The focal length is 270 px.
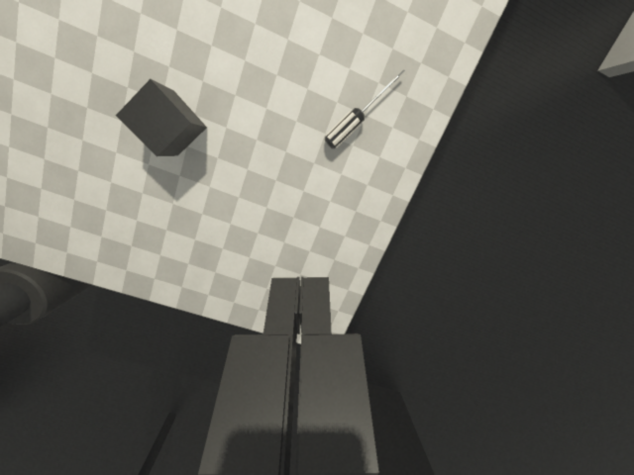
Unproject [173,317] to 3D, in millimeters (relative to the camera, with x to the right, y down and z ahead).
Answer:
(-698, 389, 1306)

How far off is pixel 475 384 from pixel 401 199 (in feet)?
5.51

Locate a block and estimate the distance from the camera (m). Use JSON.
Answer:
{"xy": [160, 120], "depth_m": 0.290}

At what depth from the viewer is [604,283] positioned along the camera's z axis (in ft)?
4.58

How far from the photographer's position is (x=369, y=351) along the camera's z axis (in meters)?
1.44

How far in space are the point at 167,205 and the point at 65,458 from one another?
2151 mm

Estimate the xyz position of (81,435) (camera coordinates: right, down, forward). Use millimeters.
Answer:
(-1314, 1109, 1496)

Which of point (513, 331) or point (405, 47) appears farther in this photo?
point (513, 331)

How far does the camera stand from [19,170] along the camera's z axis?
0.35 metres

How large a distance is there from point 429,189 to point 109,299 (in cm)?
155.9

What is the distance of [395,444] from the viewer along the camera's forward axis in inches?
47.34

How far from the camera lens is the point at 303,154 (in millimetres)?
362

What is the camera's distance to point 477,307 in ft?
4.58

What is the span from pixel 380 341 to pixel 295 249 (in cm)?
121.3

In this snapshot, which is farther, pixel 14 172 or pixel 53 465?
pixel 53 465

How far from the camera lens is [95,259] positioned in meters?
0.39

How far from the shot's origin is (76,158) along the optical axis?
347 mm

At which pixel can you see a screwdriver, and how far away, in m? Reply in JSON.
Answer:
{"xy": [351, 122], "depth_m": 0.334}

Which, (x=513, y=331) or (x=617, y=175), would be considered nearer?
(x=617, y=175)
